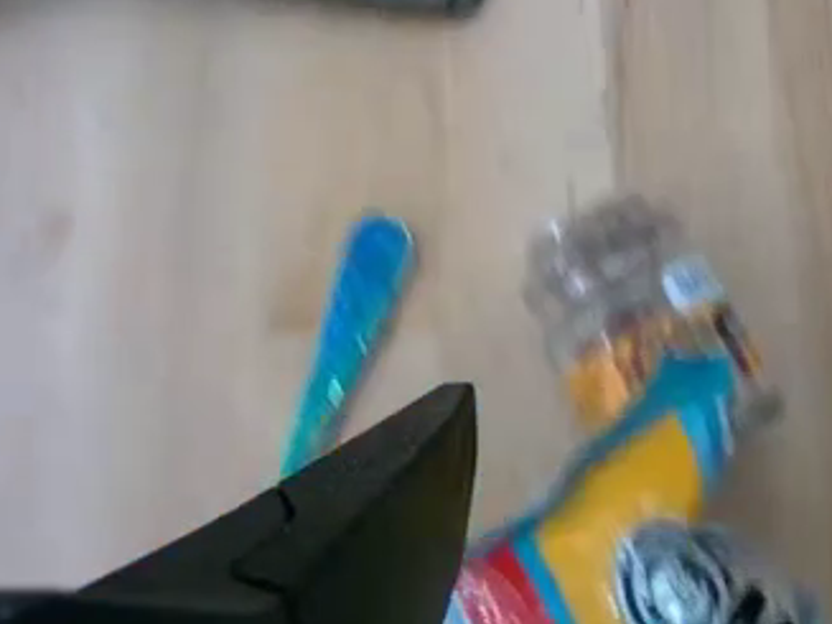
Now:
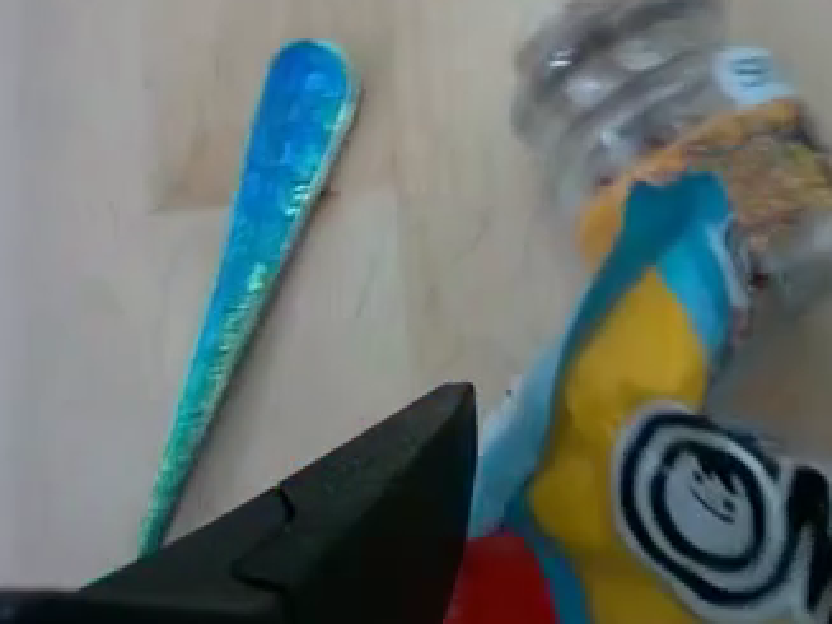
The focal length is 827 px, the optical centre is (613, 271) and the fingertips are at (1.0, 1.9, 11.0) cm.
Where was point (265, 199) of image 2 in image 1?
[343, 332]
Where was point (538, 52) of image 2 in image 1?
[546, 255]
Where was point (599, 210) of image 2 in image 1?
[585, 371]
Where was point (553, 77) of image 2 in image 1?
[557, 277]
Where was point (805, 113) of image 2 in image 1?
[726, 309]
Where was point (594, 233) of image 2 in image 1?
[576, 392]
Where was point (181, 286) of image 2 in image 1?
[280, 392]
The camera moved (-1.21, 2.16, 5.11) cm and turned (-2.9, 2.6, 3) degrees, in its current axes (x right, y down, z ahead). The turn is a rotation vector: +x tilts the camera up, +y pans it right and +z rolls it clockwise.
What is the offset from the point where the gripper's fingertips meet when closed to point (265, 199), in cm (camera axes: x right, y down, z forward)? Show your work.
Match in image 1: (343, 332)
Lens distortion: small
Corrected for the turn = (343, 332) rotated by (2.9, -2.6, -3) degrees = (304, 306)
Shift in y = 306 − 199 = 107 px
Pixels from centre = 306 − 271 = 35 px
Depth = (focal length × move down − pixels from centre × move ahead) ÷ shift = (827 × 2.16 − 35 × 5.11) ÷ 107 = (1786.32 − 178.85) ÷ 107 = 1607.47 ÷ 107 = 15.0 cm
Right of the camera = (x − centre x) × depth ÷ focal length = (265 − 613) × 15.0 ÷ 827 = -6.3 cm
Down from the camera = (y − centre y) × depth ÷ focal length = (199 − 271) × 15.0 ÷ 827 = -1.3 cm
From the fingertips = (right, down, depth) − fingertips = (-6.3, -1.3, 15.0) − (1.0, 1.9, 11.0) = (-7.3, -3.2, 4.0) cm
Would closing now pinch that exact spot? no
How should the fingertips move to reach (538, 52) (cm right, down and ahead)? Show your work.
Match in image 1: (546, 255)
Lens distortion: small
Corrected for the turn = (546, 255) rotated by (2.9, -2.6, -3) degrees = (506, 217)
Shift in y = 217 − 52 = 165 px
Pixels from centre = 217 − 271 = -54 px
Depth = (focal length × move down − pixels from centre × move ahead) ÷ shift = (827 × 2.16 − (-54) × 5.11) ÷ 165 = (1786.32 − (-275.94)) ÷ 165 = 2062.26 ÷ 165 = 12.5 cm
Right of the camera = (x − centre x) × depth ÷ focal length = (538 − 613) × 12.5 ÷ 827 = -1.1 cm
Down from the camera = (y − centre y) × depth ÷ focal length = (52 − 271) × 12.5 ÷ 827 = -3.3 cm
From the fingertips = (right, down, depth) − fingertips = (-1.1, -3.3, 12.5) − (1.0, 1.9, 11.0) = (-2.1, -5.2, 1.5) cm
Would closing now pinch that exact spot? no
